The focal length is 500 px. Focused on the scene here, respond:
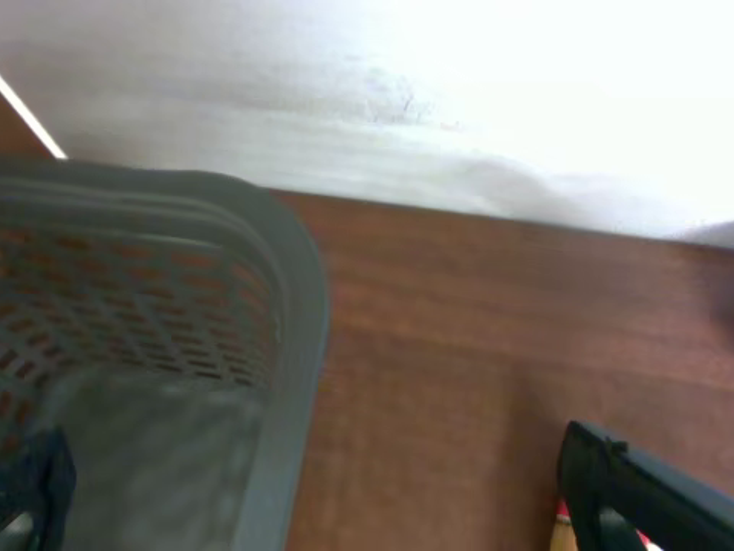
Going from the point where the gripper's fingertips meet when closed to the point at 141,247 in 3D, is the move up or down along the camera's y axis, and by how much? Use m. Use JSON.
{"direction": "up", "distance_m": 0.049}

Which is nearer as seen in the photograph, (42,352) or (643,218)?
(42,352)

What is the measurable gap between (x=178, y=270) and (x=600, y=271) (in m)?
0.429

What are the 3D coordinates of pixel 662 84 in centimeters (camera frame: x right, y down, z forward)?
(21.6, -14.0, 38.5)

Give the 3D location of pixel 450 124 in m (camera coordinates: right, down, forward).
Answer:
(0.073, -0.134, 0.451)

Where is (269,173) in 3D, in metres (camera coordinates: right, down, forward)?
(-0.111, -0.115, 0.555)

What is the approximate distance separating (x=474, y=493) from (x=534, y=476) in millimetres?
53

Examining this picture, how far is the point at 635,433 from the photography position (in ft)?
1.477

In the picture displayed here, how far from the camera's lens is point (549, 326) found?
496 mm

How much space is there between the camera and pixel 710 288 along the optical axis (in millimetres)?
518

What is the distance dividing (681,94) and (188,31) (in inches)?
15.28

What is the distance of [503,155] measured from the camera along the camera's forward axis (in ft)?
1.561

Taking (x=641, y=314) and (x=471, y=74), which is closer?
(x=471, y=74)

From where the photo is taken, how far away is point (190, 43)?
413 mm

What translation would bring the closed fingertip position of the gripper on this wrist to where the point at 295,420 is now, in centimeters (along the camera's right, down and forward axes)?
(-1.5, 1.6, 7.6)

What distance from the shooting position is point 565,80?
394 mm

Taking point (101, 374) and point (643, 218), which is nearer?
point (101, 374)

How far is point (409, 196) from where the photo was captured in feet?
1.810

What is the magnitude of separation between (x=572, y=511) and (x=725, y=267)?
54.5 cm

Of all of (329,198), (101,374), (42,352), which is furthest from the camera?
(329,198)

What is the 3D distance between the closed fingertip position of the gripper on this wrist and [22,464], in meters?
0.050

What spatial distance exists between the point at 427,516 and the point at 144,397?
263 millimetres

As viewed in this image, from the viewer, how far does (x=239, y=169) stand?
0.558 m

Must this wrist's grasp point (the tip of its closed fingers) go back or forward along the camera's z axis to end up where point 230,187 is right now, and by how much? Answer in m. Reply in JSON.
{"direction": "forward", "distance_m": 0.126}

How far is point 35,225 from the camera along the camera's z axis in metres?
0.242

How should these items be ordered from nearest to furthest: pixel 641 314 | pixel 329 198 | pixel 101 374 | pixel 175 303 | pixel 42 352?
pixel 175 303 → pixel 42 352 → pixel 101 374 → pixel 641 314 → pixel 329 198

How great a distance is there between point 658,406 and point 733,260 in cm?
18.5
